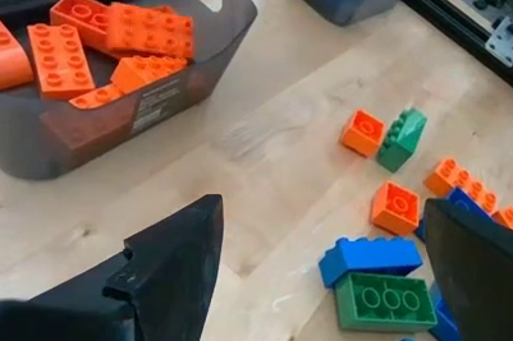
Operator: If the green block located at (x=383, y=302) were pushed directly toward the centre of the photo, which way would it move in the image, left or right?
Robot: Left.
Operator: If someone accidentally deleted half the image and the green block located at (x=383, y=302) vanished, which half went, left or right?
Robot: Right.
